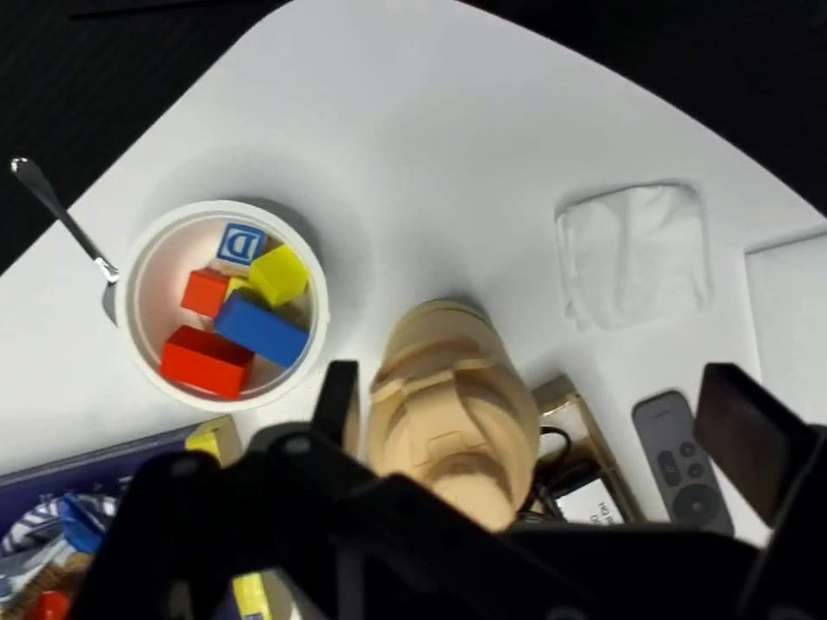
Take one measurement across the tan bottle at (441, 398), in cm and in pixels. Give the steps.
Actual size ≈ 8.9 cm
Opposite edges: (380, 368), (538, 446)
Apparent size = √((538 − 380)² + (446 − 368)²) = 176 px
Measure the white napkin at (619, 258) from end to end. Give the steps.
Actual size ≈ 11.3 cm
Opposite edges: (560, 267), (705, 246)
Apparent size = √((705 − 560)² + (267 − 246)²) = 147 px
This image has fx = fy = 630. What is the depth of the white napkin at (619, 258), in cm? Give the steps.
Distance = focal length × actual size / apparent size = 630 × 11.3 / 147 = 48.4 cm
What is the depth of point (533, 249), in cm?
50.5
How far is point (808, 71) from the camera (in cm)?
115.4
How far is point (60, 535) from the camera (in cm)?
48.7
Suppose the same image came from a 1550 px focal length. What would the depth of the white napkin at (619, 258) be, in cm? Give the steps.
Distance = focal length × actual size / apparent size = 1550 × 11.3 / 147 = 119.1 cm
